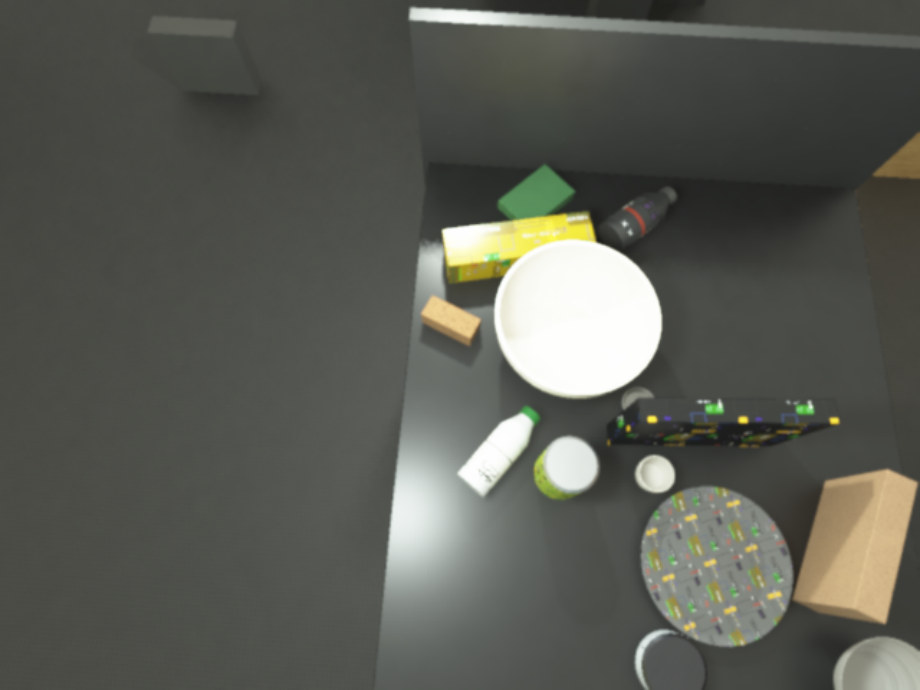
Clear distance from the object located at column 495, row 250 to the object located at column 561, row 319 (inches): 0.4
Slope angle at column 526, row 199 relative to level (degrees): 0
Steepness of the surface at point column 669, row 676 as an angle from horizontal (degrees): 0
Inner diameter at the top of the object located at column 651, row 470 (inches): 1.8
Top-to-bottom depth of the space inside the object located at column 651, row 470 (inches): 1.3
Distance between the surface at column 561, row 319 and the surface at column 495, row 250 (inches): 6.0
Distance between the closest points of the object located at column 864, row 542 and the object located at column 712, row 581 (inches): 0.5
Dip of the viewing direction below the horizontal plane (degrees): 71
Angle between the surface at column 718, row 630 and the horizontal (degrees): 23
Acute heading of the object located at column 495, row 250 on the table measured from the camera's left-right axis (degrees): 8
